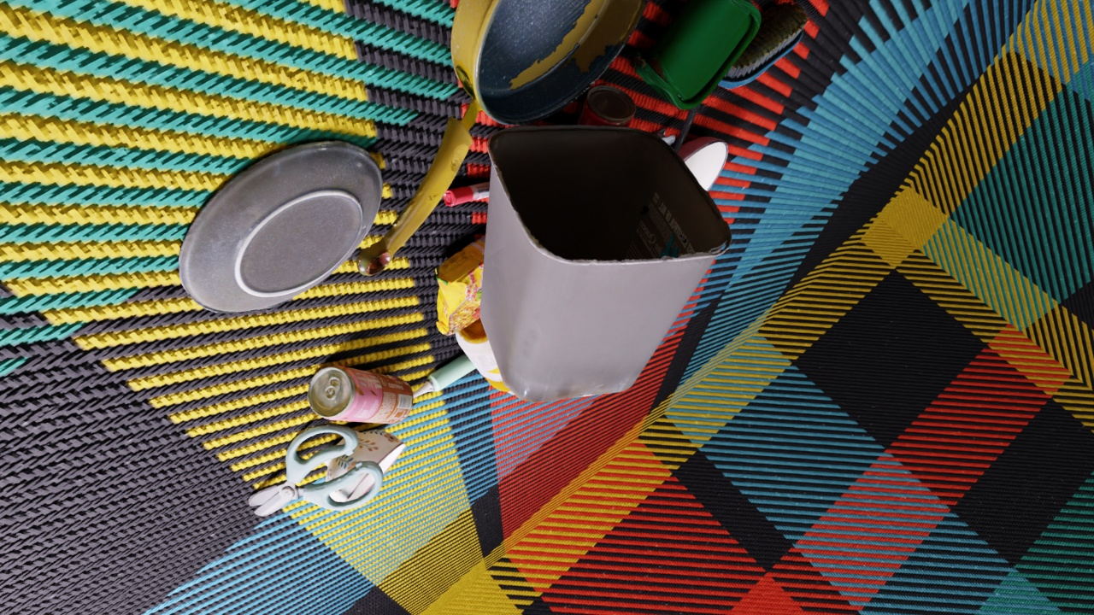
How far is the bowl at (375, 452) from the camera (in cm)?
99.8
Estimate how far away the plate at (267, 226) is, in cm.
62.3
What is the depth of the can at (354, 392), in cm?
88.7
